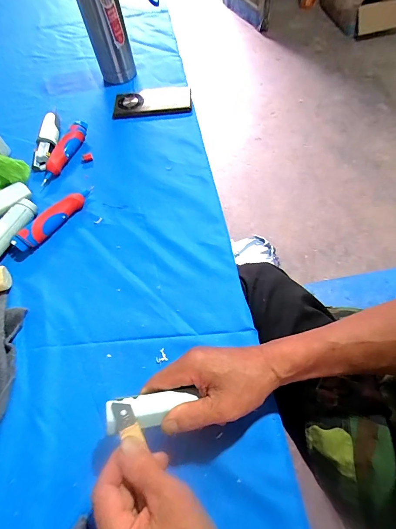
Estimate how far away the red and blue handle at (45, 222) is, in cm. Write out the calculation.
Endpoints: (18, 250), (87, 191)
Real size ≈ 14.3 cm
Apparent size = √((87 - 18)² + (250 - 191)²) = 91 px
Focal length ≈ 290 px
Depth = focal length · real size / apparent size = 290 · 14.3 / 91 = 45.6 cm
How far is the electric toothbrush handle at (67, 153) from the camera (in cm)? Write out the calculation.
Endpoints: (87, 125), (43, 184)
Real size ≈ 13.7 cm
Apparent size = √((87 - 43)² + (184 - 125)²) = 74 px
Depth = focal length · real size / apparent size = 290 · 13.7 / 74 = 53.7 cm
